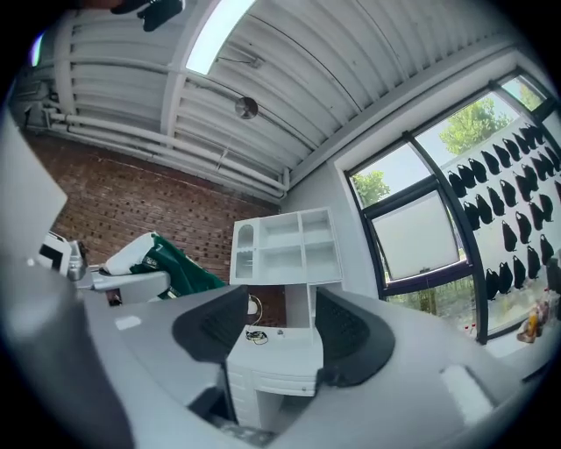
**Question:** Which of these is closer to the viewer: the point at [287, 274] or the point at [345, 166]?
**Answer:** the point at [287, 274]

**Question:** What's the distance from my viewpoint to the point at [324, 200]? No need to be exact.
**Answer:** around 1.5 meters

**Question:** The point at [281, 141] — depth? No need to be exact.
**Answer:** around 1.6 meters

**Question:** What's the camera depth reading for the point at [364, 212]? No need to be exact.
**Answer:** around 1.3 meters

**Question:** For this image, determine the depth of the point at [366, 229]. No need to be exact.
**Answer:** around 1.3 meters

